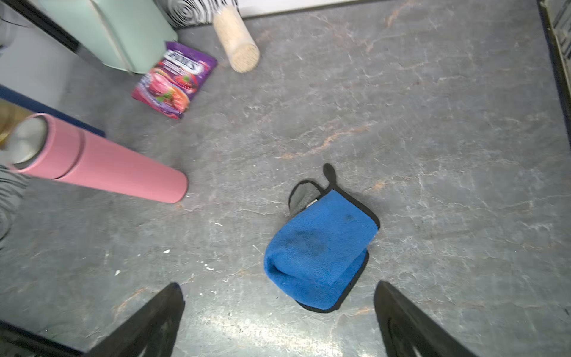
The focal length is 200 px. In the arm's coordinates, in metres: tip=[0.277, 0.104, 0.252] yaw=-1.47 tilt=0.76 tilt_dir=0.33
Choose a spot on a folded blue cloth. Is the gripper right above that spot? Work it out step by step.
Folded blue cloth: at (318, 250)
Going straight down, the gripper lands at: (312, 255)
Offset right in the picture ≈ 0.010 m
Offset up in the picture ≈ 0.007 m
Picture right, in the arm's axes = (cos(yaw), sin(yaw)) = (cos(-1.47), sin(-1.47)) = (0.101, -0.995)
Picture up, in the arm's axes = (-sin(yaw), cos(yaw)) = (0.995, 0.101)
Move = offset right × picture right + offset up × picture up = 0.010 × (0.101, -0.995) + 0.007 × (0.995, 0.101) = (0.008, -0.009) m
New position = tip + move = (0.277, 0.104) + (0.008, -0.009) = (0.285, 0.095) m
Distance to move = √(0.008² + (-0.009)²) = 0.012 m
Lined up (within 0.02 m)? 0.012 < 0.02, so yes
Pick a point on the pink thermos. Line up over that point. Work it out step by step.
Pink thermos: at (108, 170)
Going straight down, the gripper lands at: (312, 255)
Offset right in the picture ≈ -0.259 m
Offset up in the picture ≈ 0.105 m
Picture right, in the arm's axes = (cos(yaw), sin(yaw)) = (cos(-1.47), sin(-1.47)) = (0.101, -0.995)
Picture up, in the arm's axes = (-sin(yaw), cos(yaw)) = (0.995, 0.101)
Move = offset right × picture right + offset up × picture up = -0.259 × (0.101, -0.995) + 0.105 × (0.995, 0.101) = (0.078, 0.268) m
New position = tip + move = (0.277, 0.104) + (0.078, 0.268) = (0.355, 0.372) m
Distance to move = √(0.078² + 0.268²) = 0.279 m
Lined up before moving (within 0.02 m)? 0.279 ≥ 0.02, so no
